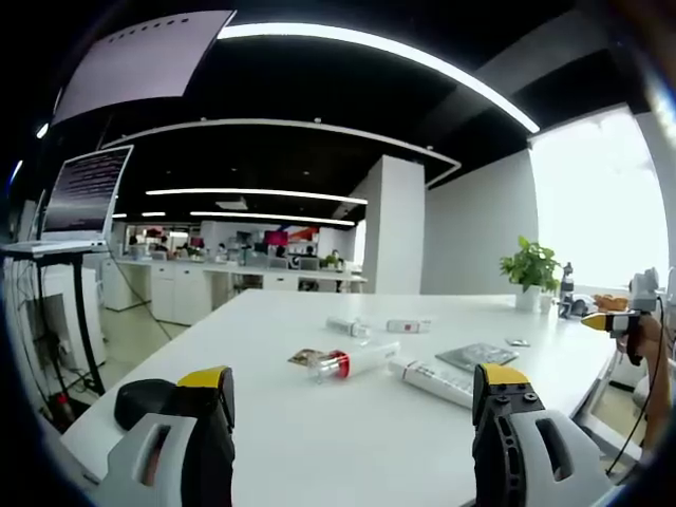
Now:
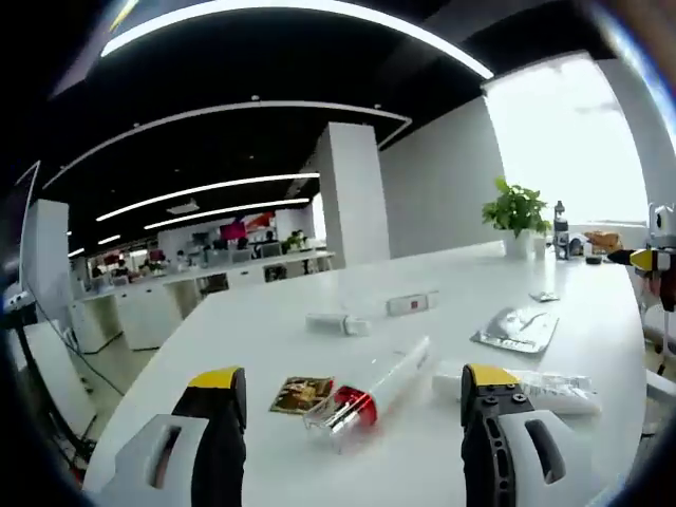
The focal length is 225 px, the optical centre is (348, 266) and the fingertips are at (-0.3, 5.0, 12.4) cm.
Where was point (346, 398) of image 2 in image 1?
[336, 355]
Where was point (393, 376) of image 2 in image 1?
[366, 355]
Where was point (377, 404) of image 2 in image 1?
[351, 364]
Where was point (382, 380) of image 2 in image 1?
[359, 352]
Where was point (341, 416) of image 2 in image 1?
[329, 363]
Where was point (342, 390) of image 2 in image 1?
[335, 351]
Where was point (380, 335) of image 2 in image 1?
[374, 340]
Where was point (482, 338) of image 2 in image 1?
[443, 357]
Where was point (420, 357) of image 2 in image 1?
[390, 351]
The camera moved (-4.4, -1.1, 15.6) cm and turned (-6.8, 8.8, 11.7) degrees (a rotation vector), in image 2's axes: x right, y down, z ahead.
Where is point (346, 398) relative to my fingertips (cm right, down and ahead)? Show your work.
Same point in image 1: (336, 355)
Lens distortion: too large to triangulate
Depth by eye ≈ 16.8 cm
Right of the camera ≈ -0.2 cm
Down from the camera ≈ 11.3 cm
From the fingertips = (right, down, depth) - fingertips = (-0.2, 11.3, 16.8) - (-0.3, 5.0, 12.4) = (0.1, 6.3, 4.4) cm
Between the fingers? no
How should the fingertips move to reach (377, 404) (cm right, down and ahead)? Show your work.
Same point in image 1: (351, 364)
Lens distortion: too large to triangulate
Depth by eye ≈ 17.0 cm
Right of the camera ≈ 2.5 cm
Down from the camera ≈ 12.1 cm
From the fingertips = (right, down, depth) - fingertips = (2.5, 12.1, 17.0) - (-0.3, 5.0, 12.4) = (2.8, 7.1, 4.6) cm
Between the fingers? no
